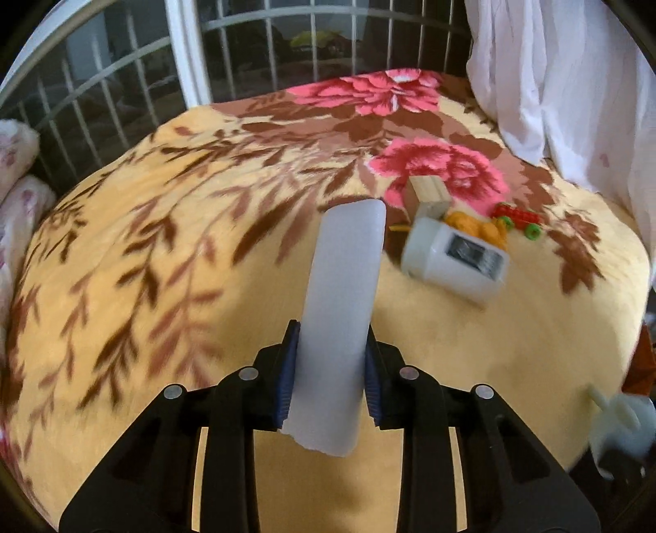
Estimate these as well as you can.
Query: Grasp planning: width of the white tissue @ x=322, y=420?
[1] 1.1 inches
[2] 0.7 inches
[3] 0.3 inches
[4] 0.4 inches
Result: [1] 1.1 inches
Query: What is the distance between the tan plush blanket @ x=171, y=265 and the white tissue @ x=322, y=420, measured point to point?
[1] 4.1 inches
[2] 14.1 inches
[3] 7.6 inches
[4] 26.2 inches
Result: [3] 7.6 inches
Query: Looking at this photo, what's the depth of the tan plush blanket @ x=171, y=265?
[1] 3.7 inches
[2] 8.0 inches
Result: [2] 8.0 inches
